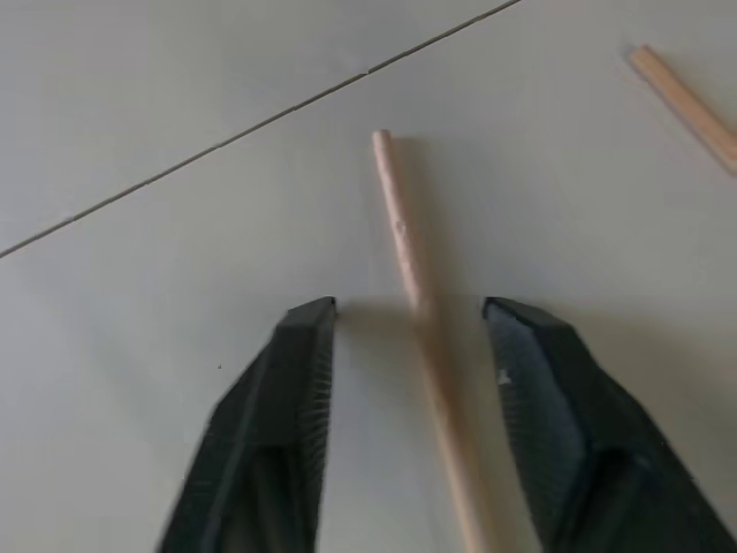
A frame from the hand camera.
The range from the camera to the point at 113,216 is 12cm.
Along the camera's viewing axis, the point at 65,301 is 11cm out.
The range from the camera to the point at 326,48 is 12cm.
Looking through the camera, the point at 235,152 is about 12cm away.
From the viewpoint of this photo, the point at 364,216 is 11cm away.
